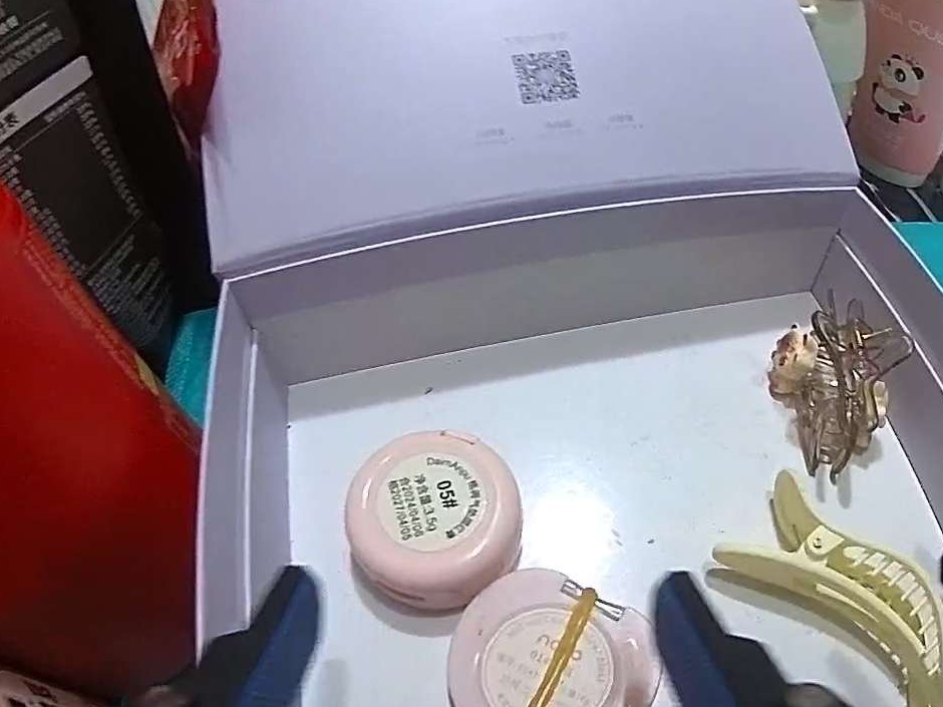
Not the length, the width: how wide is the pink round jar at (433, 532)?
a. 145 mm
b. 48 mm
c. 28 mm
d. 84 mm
b. 48 mm

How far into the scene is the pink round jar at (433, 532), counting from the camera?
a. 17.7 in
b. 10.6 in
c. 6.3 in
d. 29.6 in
c. 6.3 in

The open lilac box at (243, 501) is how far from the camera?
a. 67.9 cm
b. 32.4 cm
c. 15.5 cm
c. 15.5 cm

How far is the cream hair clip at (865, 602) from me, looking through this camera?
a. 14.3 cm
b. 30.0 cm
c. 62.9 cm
a. 14.3 cm

